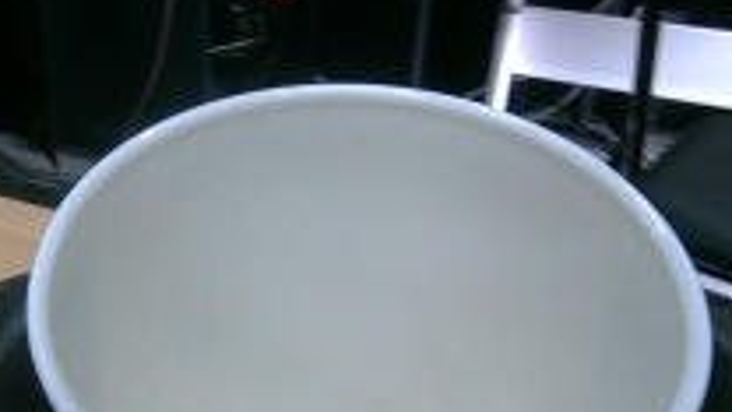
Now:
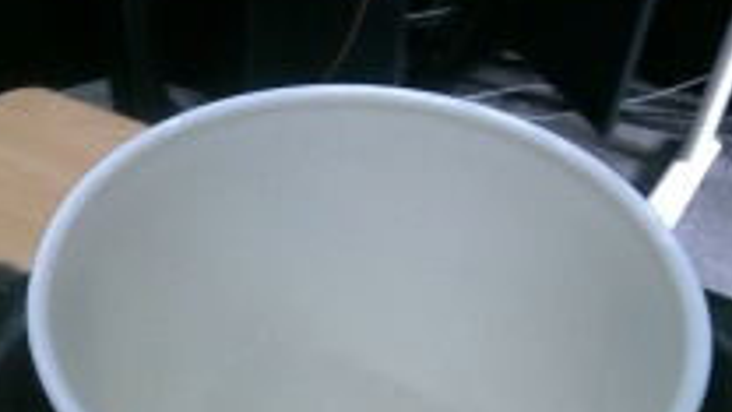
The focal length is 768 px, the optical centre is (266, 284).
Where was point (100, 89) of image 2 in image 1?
out of view
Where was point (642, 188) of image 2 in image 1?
hidden
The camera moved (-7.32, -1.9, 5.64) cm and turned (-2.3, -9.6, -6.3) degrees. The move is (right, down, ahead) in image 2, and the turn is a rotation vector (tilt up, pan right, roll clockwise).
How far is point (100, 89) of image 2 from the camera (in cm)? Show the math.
Match in image 1: out of view, so can't triangulate
Estimated depth ≈ 157.7 cm
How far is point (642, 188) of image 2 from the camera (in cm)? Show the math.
Match in image 1: hidden, so can't triangulate
Estimated depth ≈ 158.1 cm
